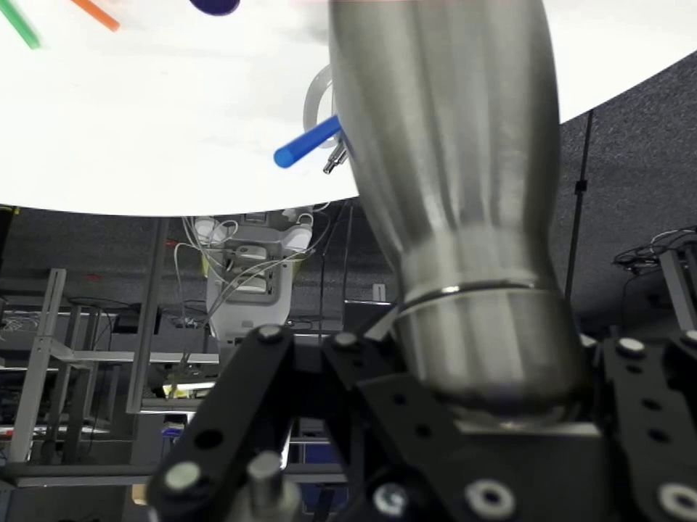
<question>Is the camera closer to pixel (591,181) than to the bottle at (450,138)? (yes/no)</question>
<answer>No</answer>
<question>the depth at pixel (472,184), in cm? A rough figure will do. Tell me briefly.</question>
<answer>The distance from the camera to pixel (472,184) is 12 centimetres.</answer>
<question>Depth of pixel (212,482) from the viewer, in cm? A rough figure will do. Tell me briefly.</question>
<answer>The estimated depth of pixel (212,482) from the camera is 8 centimetres.</answer>
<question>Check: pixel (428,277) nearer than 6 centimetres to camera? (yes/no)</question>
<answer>No</answer>
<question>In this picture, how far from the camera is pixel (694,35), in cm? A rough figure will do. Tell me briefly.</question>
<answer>Pixel (694,35) appears at a camera distance of 43 centimetres.</answer>
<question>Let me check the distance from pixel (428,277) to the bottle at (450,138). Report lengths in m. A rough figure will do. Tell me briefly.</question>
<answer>The distance separating pixel (428,277) and the bottle at (450,138) is roughly 0.03 metres.</answer>
